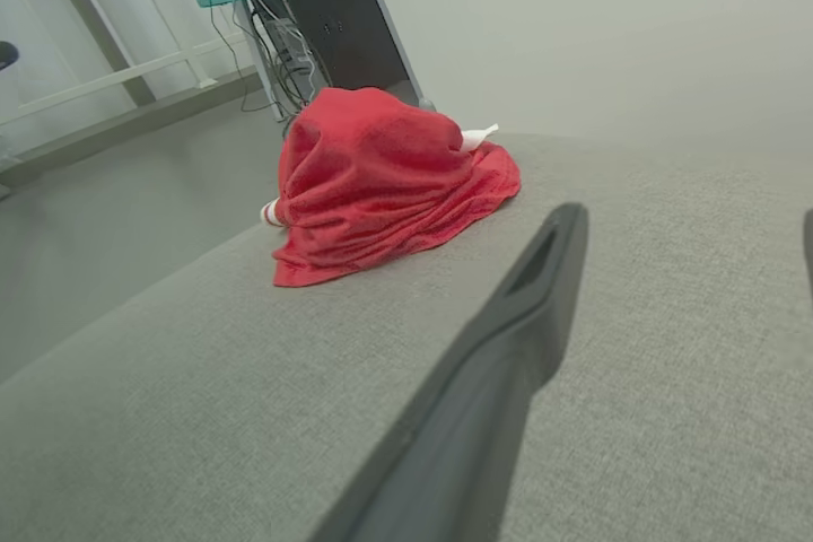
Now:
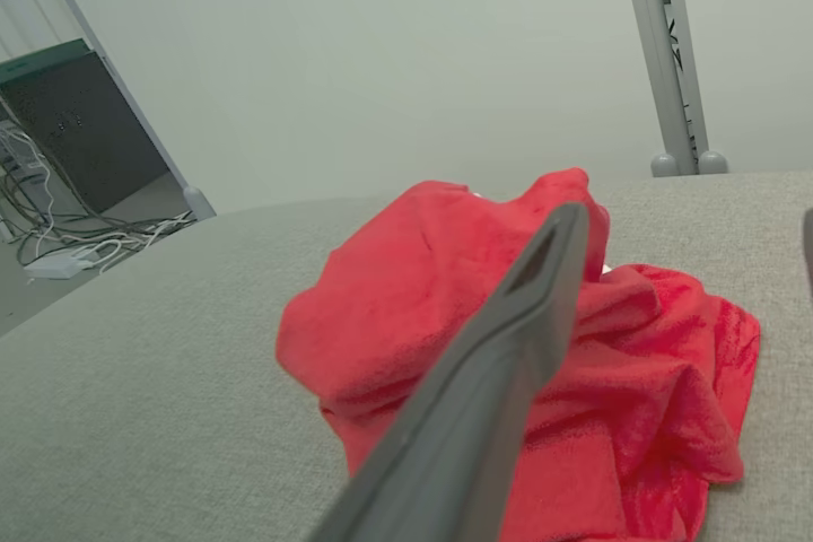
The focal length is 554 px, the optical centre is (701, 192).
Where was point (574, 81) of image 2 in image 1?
[811, 43]
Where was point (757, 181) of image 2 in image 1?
out of view
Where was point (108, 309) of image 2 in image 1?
hidden
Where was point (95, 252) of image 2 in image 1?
hidden
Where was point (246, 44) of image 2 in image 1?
out of view
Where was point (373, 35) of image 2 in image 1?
out of view
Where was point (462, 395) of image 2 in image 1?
on the gripper
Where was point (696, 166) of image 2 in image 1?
out of view
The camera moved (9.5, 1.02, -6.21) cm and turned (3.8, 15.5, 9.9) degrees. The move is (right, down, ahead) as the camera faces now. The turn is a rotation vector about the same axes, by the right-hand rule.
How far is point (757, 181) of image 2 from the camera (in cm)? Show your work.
Match in image 1: out of view, so can't triangulate
Depth: about 43.2 cm
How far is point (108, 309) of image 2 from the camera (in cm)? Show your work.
Match in image 1: hidden, so can't triangulate
Depth: about 41.8 cm
